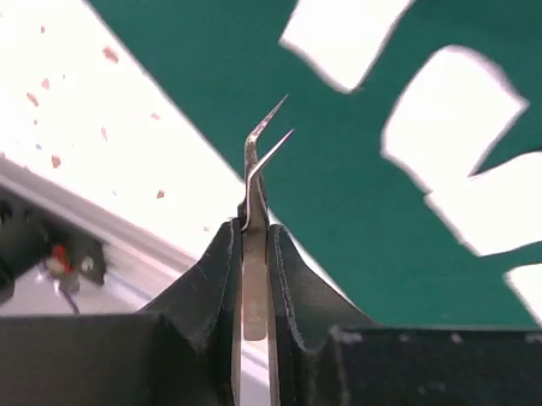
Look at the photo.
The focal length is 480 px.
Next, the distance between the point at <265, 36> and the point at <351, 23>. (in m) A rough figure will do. 0.05m.
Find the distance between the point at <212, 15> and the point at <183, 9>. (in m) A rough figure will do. 0.02m.
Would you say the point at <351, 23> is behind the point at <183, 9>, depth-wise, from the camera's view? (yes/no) No.
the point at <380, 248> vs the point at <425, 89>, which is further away The point at <380, 248>.
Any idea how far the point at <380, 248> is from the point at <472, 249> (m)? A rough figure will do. 0.06m.
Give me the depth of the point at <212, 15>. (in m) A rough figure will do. 0.28m.
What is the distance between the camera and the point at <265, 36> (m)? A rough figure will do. 0.27m.
